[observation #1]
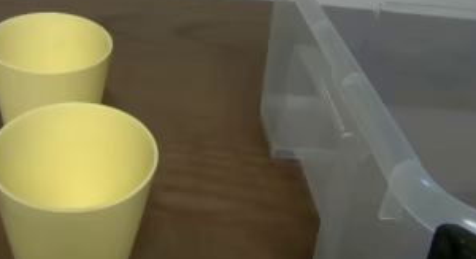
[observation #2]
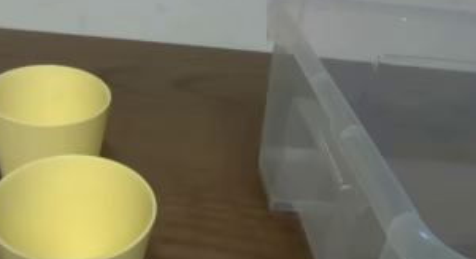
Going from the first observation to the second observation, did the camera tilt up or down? up
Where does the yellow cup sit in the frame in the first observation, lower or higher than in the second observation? higher
